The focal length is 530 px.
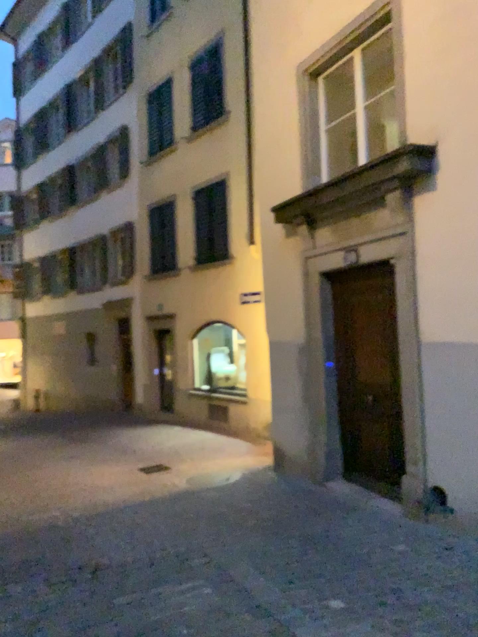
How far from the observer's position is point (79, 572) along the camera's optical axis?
3.81 metres

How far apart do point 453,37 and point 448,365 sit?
2.55 metres

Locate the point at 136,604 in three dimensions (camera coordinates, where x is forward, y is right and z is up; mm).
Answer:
(3262, -617, -1791)

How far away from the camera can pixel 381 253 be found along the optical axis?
195 inches

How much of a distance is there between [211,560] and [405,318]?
2.54 meters

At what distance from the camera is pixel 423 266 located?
4.45 meters

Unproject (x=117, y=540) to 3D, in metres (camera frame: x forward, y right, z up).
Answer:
(4.43, -1.00, -1.90)

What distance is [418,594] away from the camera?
315 cm

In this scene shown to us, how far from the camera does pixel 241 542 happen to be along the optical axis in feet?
13.8

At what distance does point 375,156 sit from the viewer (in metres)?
4.92

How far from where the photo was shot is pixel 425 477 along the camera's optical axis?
450 centimetres

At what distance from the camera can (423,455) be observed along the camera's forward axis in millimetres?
4539

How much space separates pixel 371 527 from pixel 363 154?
3280 mm

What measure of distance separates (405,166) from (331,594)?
10.5 ft

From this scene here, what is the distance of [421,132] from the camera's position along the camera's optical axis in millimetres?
4488

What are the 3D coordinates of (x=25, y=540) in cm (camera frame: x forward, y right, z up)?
(456, -182, -195)
